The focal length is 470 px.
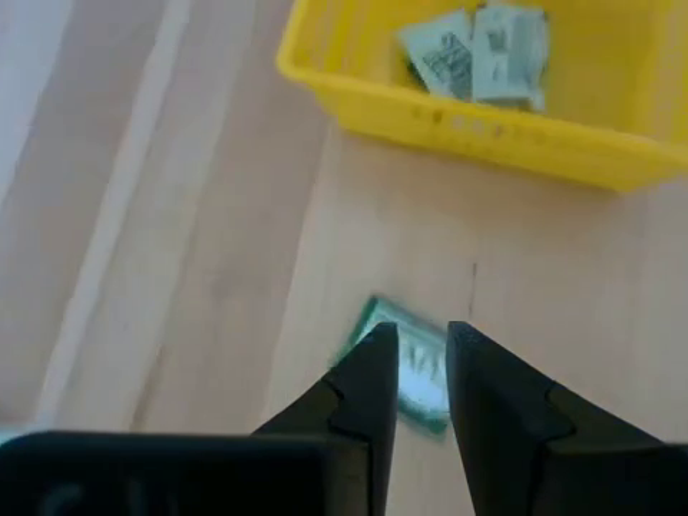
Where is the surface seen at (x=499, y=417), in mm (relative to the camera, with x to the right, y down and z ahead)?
(24, 25, 70)

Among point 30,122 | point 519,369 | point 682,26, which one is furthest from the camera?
point 30,122

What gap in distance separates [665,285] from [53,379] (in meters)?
0.255

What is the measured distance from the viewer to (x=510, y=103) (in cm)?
19.2

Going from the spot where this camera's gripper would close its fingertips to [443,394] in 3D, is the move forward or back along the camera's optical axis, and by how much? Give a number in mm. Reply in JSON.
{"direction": "forward", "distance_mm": 72}

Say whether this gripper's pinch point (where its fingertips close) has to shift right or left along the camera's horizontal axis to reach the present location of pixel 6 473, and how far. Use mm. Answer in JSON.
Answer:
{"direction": "left", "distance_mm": 41}

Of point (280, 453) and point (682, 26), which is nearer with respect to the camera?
point (280, 453)

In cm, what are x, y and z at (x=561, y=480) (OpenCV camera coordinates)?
(2.5, 2.6, 5.2)

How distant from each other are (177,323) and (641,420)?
0.190m

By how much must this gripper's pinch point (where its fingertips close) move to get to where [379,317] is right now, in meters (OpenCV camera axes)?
(-0.001, 0.004, 0.080)

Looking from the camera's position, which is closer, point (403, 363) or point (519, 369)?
point (519, 369)

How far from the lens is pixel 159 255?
205 mm

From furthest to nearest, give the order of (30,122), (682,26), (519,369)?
1. (30,122)
2. (682,26)
3. (519,369)

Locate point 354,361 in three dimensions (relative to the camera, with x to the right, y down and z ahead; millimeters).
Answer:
(2, 18, 82)

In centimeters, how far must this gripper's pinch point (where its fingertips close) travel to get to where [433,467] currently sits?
9.2

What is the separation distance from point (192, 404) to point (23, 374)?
7.5cm

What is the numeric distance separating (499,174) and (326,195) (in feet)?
0.249

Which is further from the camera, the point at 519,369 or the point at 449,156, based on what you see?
the point at 449,156

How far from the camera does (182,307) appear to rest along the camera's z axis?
0.199 meters

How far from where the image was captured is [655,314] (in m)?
0.179

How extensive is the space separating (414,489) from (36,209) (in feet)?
0.669

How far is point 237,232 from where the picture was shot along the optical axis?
20.4 cm

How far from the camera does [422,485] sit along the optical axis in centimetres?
17.4

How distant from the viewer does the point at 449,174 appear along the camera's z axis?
20.0 cm

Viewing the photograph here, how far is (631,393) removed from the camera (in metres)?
0.174

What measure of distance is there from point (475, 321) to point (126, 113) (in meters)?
0.185

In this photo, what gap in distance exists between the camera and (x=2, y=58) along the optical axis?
23.7 cm
